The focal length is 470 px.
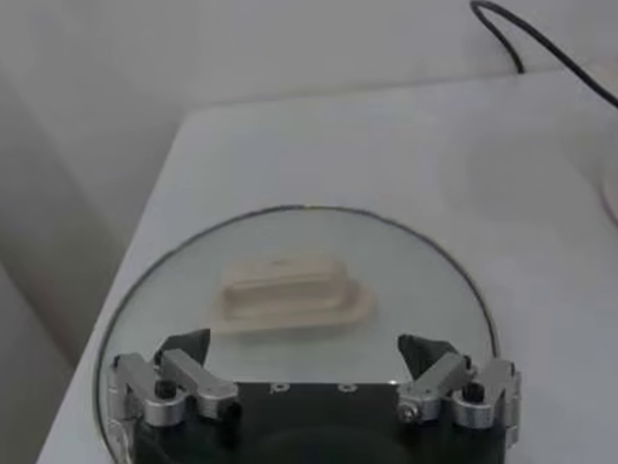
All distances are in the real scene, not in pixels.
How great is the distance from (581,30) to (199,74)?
0.500m

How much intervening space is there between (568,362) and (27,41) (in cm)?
68.8

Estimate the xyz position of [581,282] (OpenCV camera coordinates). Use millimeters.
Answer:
(202, 37, 358)

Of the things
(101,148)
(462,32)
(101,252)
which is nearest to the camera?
(462,32)

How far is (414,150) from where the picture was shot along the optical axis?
20.45 inches

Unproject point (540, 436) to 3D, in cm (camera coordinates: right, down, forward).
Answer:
(13.1, 11.6, 27.3)

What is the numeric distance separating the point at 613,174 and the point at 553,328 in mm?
170

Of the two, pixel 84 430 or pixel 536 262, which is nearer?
pixel 84 430

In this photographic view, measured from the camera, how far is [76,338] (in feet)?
3.234

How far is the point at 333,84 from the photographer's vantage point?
0.642 metres

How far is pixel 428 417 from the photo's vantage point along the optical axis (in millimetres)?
154

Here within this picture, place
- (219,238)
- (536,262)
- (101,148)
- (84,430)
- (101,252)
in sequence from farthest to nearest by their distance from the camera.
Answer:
1. (101,252)
2. (101,148)
3. (219,238)
4. (536,262)
5. (84,430)

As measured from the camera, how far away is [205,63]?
2.018 ft

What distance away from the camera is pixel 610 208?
409 mm

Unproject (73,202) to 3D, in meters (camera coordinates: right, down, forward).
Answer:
(-0.392, -0.048, 0.751)

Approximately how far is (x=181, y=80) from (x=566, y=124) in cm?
47.9

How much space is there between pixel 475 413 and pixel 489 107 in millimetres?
504

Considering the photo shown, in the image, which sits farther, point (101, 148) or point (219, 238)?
point (101, 148)

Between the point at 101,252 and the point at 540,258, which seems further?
the point at 101,252

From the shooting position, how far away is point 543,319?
0.336 metres

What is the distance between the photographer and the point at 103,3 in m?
0.561

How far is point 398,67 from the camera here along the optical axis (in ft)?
2.077

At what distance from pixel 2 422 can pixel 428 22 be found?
78.1 cm
